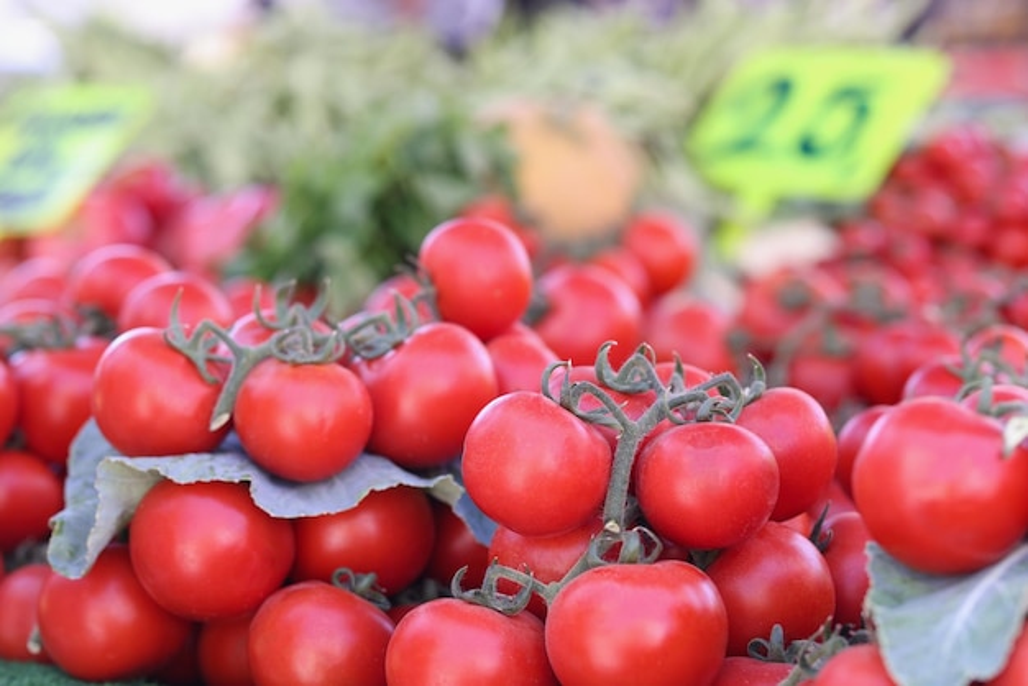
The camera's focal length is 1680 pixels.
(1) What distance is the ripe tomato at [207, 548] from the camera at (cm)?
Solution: 53.6 centimetres
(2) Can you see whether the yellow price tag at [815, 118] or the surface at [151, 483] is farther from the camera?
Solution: The yellow price tag at [815, 118]
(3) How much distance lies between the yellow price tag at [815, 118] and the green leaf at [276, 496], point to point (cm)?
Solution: 74.9 centimetres
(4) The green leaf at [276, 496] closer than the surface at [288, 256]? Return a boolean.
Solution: True
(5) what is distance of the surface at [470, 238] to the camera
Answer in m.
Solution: 0.629 metres
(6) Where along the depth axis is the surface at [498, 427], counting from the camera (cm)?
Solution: 50.2 centimetres
